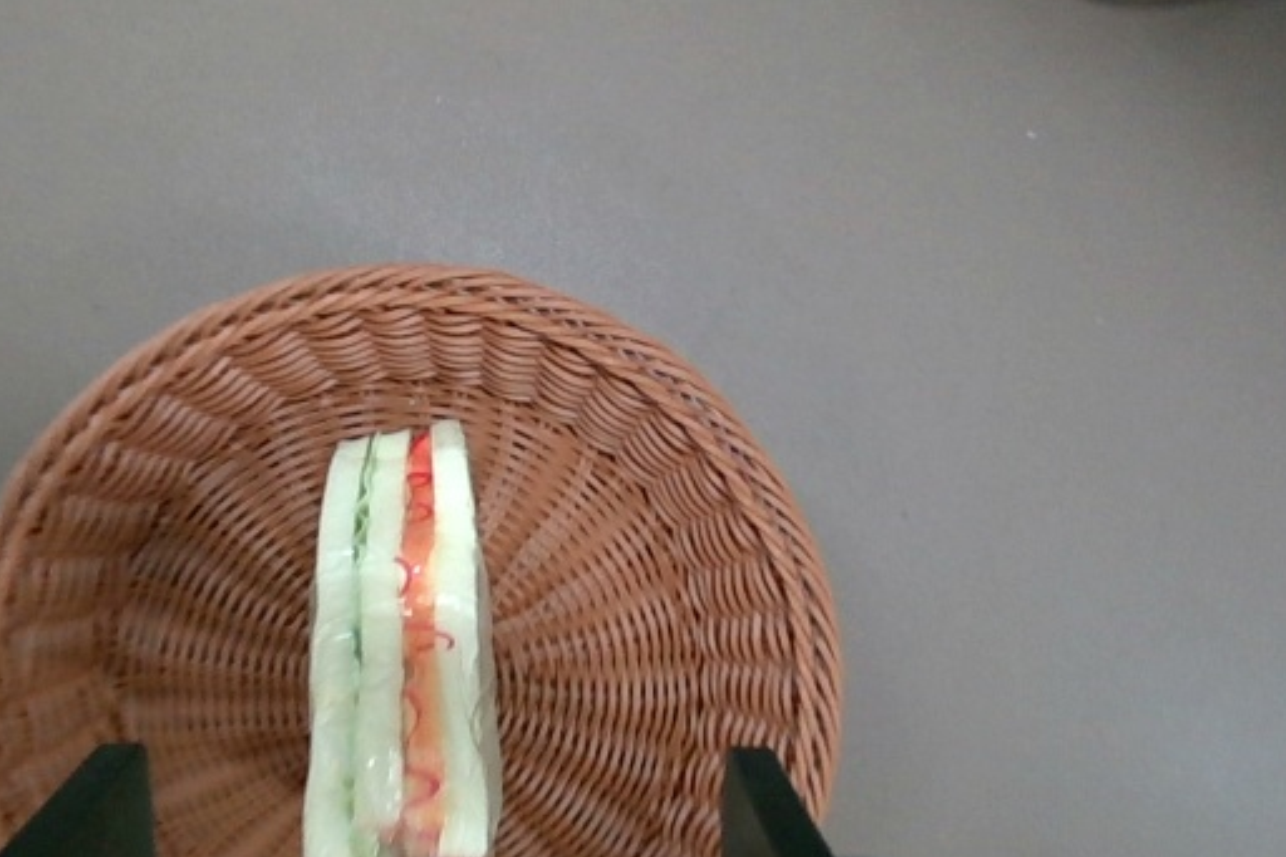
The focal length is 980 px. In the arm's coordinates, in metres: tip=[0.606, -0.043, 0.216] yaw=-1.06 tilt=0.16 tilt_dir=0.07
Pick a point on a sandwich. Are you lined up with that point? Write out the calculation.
Sandwich: at (408, 664)
Where the gripper would land: (444, 628)
Error right in the picture ≈ -0.010 m
Error up in the picture ≈ -0.009 m
Picture right, in the arm's axes = (cos(yaw), sin(yaw)) = (cos(-1.06), sin(-1.06)) = (0.489, -0.872)
Picture up, in the arm's axes = (-sin(yaw), cos(yaw)) = (0.872, 0.489)
Move = error right × picture right + error up × picture up = -0.010 × (0.489, -0.872) + (-0.009) × (0.872, 0.489) = (-0.013, 0.004) m
Goal = tip + move = (0.606, -0.043) + (-0.013, 0.004) = (0.593, -0.039) m
Length of the move = √((-0.013)² + 0.004²) = 0.014 m
Lined up (within 0.02 m)? 0.014 < 0.02, so yes
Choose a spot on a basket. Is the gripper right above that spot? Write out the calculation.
Basket: at (714, 589)
Where the gripper would land: (444, 628)
Error right in the picture ≈ 0.099 m
Error up in the picture ≈ -0.004 m
Picture right, in the arm's axes = (cos(yaw), sin(yaw)) = (cos(-1.06), sin(-1.06)) = (0.489, -0.872)
Picture up, in the arm's axes = (-sin(yaw), cos(yaw)) = (0.872, 0.489)
Move = error right × picture right + error up × picture up = 0.099 × (0.489, -0.872) + (-0.004) × (0.872, 0.489) = (0.045, -0.088) m
Goal = tip + move = (0.606, -0.043) + (0.045, -0.088) = (0.651, -0.131) m
Length of the move = √(0.045² + (-0.088)²) = 0.099 m
Lined up (within 0.02 m)? 0.099 ≥ 0.02, so no
